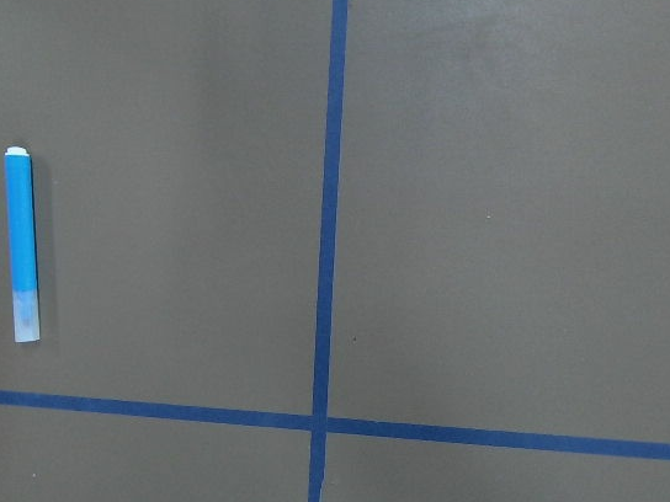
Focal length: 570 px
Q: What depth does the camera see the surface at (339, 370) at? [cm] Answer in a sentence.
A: The distance from the camera to the surface at (339, 370) is 37.1 cm.
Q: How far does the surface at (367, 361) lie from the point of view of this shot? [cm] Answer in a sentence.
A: Looking through the camera, the surface at (367, 361) is about 36.9 cm away.
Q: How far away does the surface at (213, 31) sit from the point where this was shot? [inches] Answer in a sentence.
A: From the viewpoint of this photo, the surface at (213, 31) is 14.8 in away.
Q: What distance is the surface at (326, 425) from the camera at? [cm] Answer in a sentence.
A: The distance between the lens and the surface at (326, 425) is 37.3 cm.
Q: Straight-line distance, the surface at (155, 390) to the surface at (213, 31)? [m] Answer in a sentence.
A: A straight line from the surface at (155, 390) to the surface at (213, 31) would be 0.245 m long.
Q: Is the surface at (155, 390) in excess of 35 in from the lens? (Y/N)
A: N
